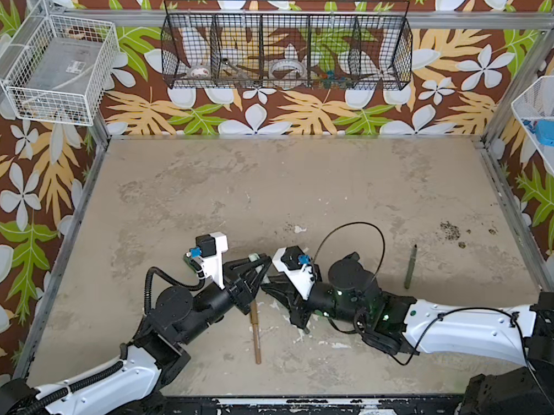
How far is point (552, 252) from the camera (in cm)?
99.5
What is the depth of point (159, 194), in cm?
109.9
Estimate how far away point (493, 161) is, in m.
1.238
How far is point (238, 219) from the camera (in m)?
1.040
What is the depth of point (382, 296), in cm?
66.1
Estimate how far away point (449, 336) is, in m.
0.546
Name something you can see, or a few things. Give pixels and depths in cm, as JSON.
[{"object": "blue object in basket", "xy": [549, 134], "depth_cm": 86.7}, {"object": "grey blue pen", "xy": [408, 277], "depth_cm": 94.2}]
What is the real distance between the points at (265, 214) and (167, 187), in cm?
28.9
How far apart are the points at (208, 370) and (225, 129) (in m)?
0.693
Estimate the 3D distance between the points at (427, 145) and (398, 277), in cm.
47.3
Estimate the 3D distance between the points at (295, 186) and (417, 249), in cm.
35.4
